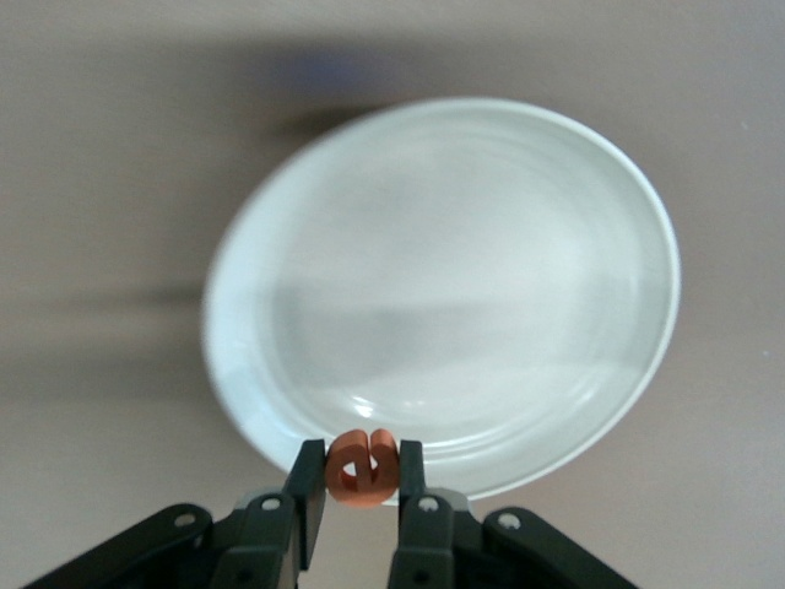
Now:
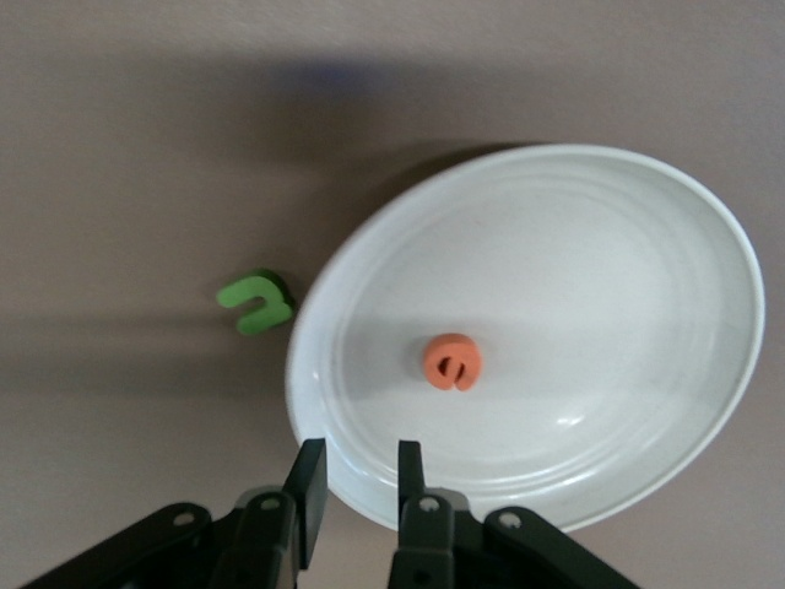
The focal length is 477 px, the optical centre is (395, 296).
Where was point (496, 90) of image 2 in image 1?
[375, 51]
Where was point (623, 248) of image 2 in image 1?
[533, 200]
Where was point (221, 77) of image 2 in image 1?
[95, 67]
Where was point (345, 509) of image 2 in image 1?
hidden
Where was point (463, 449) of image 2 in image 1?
[407, 415]
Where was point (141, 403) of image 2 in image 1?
[85, 397]
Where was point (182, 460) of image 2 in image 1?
[135, 449]
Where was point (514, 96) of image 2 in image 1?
[395, 55]
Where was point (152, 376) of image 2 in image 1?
[90, 370]
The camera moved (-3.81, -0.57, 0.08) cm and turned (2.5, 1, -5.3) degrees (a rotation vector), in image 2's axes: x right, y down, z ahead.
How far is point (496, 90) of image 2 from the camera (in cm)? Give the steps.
Same point in image 1: (375, 51)
Lens distortion: small
With the camera's turn undone = (375, 51) rotated by (-2.5, -1, 5.3) degrees = (388, 75)
Shift in x = 388 − 496 = -108 px
Pixels from centre = 388 − 395 = -7 px
Depth = (focal length × move right − pixels from centre × move ahead) / shift = (477 × (-3.81) − (-7) × 0.08) / (-108) = (-1817.37 − (-0.56)) / (-108) = -1816.81 / (-108) = 16.8 cm
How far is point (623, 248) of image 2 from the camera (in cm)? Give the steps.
Same point in image 1: (533, 200)
Lens distortion: small
With the camera's turn undone = (533, 200) rotated by (-2.5, -1, 5.3) degrees = (530, 234)
Shift in x = 530 − 623 = -93 px
Pixels from centre = 530 − 395 = 135 px
Depth = (focal length × move right − pixels from centre × move ahead) / shift = (477 × (-3.81) − 135 × 0.08) / (-93) = (-1817.37 − 10.8) / (-93) = -1828.17 / (-93) = 19.7 cm
